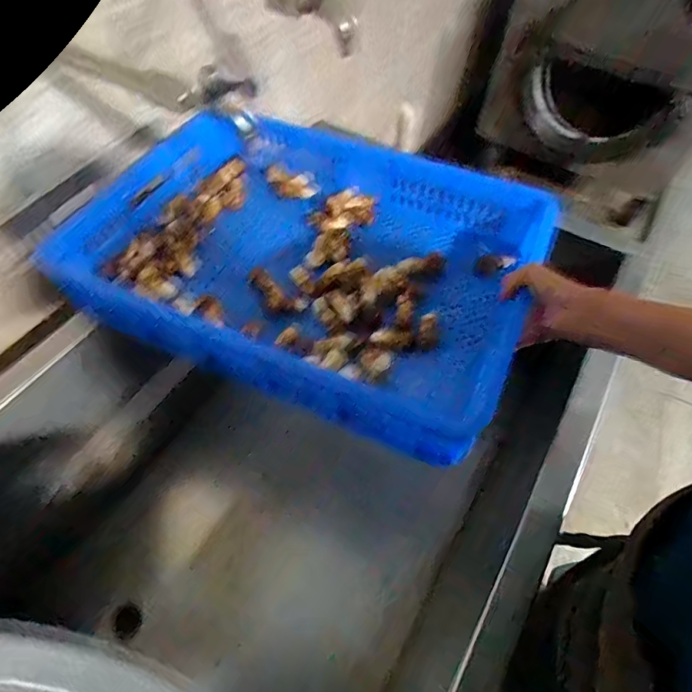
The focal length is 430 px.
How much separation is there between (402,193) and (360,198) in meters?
0.07

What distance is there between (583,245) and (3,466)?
1.00 meters

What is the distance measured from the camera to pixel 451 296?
0.62m

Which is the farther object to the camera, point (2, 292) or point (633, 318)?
point (2, 292)

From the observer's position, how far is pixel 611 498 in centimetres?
56.2

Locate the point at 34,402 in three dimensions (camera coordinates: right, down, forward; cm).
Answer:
(-48.8, 8.8, 67.4)

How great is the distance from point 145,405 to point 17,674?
0.55m

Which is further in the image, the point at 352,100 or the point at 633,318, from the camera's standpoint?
the point at 352,100

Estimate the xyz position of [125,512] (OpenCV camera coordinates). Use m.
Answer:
(-0.382, 0.289, 0.745)

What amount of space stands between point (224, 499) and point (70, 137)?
0.65 meters

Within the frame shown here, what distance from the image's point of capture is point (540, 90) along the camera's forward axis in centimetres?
124.6

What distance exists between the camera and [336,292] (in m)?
0.60

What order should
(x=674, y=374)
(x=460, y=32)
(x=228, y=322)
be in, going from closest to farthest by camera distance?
1. (x=674, y=374)
2. (x=228, y=322)
3. (x=460, y=32)

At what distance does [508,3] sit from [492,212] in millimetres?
504

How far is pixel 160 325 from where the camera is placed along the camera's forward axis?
566 mm

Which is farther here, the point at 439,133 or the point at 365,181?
the point at 439,133

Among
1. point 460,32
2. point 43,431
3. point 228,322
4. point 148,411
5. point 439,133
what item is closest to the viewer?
point 228,322

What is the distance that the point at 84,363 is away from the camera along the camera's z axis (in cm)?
69.7

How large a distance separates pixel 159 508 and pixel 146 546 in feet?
0.21

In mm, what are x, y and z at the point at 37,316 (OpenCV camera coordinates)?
(-528, -50, 736)

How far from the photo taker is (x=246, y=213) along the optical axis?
720mm

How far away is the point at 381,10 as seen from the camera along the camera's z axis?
1100mm

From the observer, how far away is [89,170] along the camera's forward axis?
0.69m
